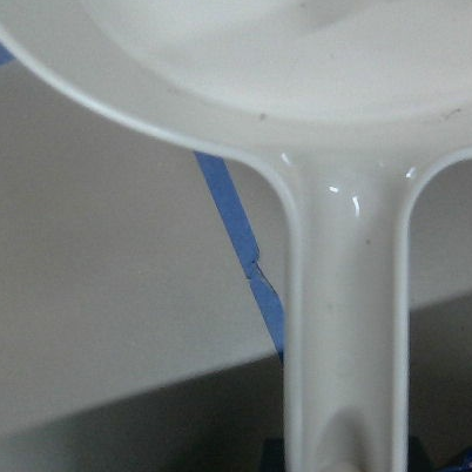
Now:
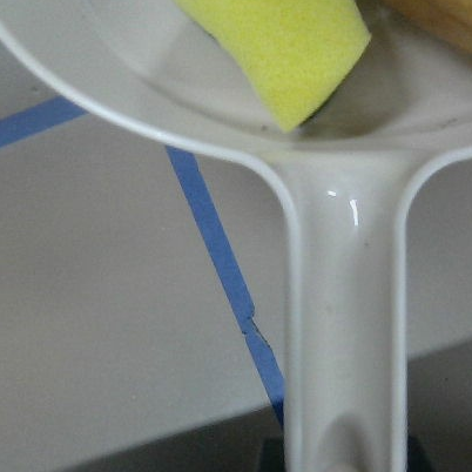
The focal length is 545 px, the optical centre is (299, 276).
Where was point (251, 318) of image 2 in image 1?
[256, 262]
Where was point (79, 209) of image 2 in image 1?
[69, 143]
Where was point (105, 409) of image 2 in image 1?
[104, 355]
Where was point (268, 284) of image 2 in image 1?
[274, 226]
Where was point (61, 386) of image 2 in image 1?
[58, 332]
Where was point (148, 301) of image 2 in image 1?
[146, 243]
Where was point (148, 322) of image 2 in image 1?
[147, 265]
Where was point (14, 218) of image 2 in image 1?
[0, 153]
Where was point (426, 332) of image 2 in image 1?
[443, 278]
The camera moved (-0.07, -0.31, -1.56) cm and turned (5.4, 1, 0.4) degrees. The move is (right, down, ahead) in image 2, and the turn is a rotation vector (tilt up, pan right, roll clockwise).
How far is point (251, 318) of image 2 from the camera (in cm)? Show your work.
Match in image 1: (256, 262)
Lens distortion: small
Without the rotation = (256, 262) rotated by (-5.4, -1, -0.4) degrees = (246, 314)
Disparity in x = 246 - 251 = -5 px, too small to triangulate
Estimated depth ≈ 24.3 cm
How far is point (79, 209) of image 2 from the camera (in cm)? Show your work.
Match in image 1: (69, 143)
Lens distortion: small
Without the rotation = (69, 143) rotated by (-5.4, -1, -0.4) degrees = (61, 197)
Disparity in x = 61 - 79 = -18 px
Pixels from centre = 61 - 299 = -238 px
Depth = (focal length * move right - pixels from centre * move ahead) / disparity = (545 * (-0.07) - (-238) * (-1.56)) / (-18) = (-38.15 - 371.28) / (-18) = -409.43 / (-18) = 22.7 cm
